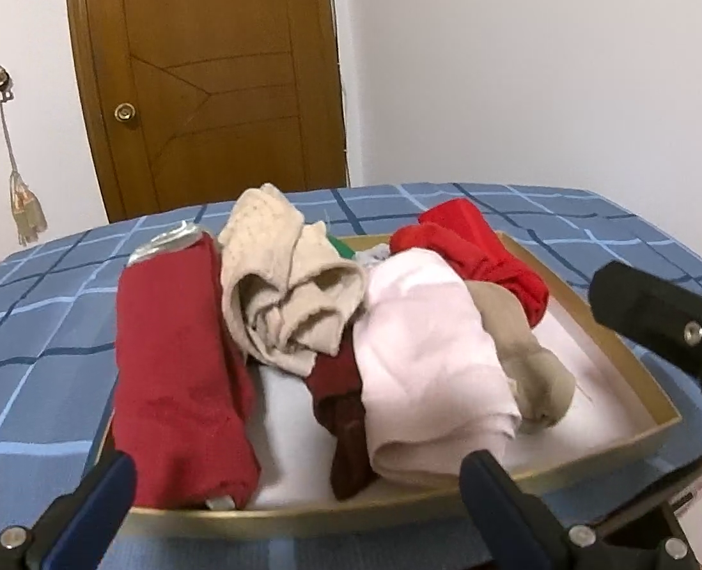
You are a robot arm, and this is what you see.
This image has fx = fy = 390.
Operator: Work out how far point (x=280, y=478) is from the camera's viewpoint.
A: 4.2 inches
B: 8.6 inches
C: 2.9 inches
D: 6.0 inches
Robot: D: 6.0 inches
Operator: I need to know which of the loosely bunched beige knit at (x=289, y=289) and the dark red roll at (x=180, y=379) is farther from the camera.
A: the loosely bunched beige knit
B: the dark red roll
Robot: A: the loosely bunched beige knit
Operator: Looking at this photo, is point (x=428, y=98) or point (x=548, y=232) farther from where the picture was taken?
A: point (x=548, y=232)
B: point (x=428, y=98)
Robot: B: point (x=428, y=98)
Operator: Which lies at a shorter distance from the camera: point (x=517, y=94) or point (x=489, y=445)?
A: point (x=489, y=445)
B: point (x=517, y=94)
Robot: A: point (x=489, y=445)
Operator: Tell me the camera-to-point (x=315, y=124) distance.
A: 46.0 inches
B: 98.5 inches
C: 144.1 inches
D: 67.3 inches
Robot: A: 46.0 inches
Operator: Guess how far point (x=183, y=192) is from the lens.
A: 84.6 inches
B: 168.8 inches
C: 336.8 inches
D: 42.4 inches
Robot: D: 42.4 inches
